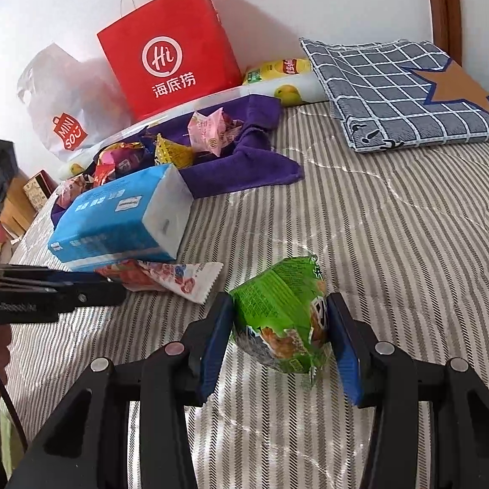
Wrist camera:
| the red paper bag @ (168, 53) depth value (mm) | 354 |
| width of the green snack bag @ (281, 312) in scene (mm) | 39 |
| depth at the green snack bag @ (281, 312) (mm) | 98 |
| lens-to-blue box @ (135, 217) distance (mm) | 182 |
